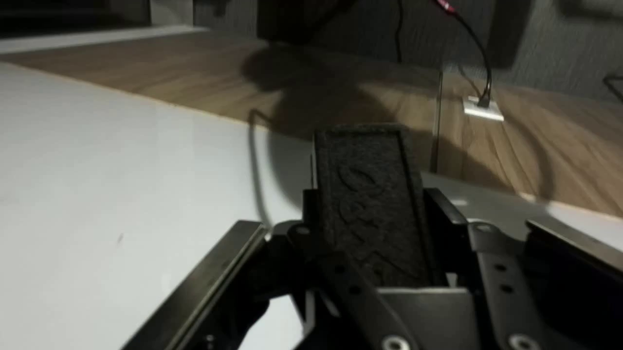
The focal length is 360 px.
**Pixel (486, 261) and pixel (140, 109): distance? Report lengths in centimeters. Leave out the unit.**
60.3

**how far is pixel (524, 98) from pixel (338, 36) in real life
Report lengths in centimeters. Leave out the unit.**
69.0

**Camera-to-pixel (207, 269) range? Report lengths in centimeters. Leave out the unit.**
10.1

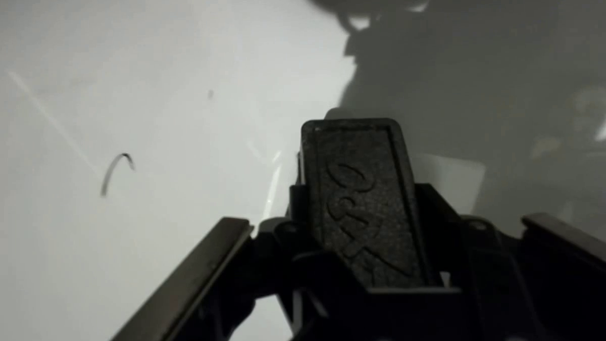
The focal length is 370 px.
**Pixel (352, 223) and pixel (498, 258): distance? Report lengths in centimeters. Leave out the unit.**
6.0

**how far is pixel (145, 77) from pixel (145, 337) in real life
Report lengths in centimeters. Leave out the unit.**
28.5

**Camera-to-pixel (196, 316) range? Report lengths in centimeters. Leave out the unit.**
8.6

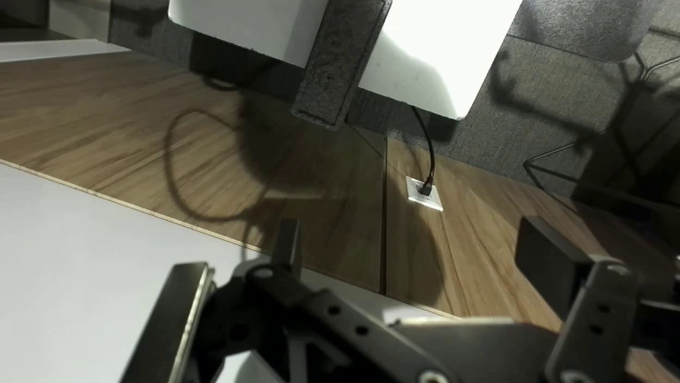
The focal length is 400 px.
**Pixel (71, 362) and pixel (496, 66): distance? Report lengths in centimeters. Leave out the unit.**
132.2

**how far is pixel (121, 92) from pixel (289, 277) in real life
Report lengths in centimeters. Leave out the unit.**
105.4

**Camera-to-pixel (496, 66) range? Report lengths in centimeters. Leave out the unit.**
129.1

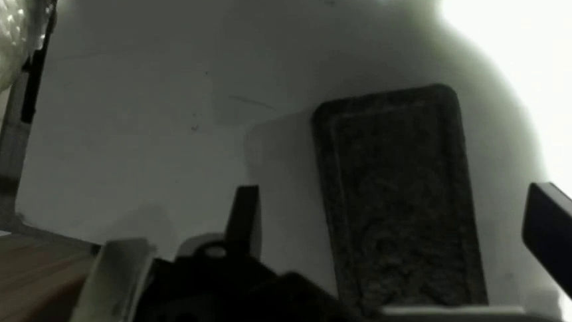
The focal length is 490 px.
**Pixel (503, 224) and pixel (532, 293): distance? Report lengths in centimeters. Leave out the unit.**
2.8

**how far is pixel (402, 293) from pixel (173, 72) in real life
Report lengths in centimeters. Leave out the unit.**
12.5

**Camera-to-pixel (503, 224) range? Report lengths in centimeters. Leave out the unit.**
18.6

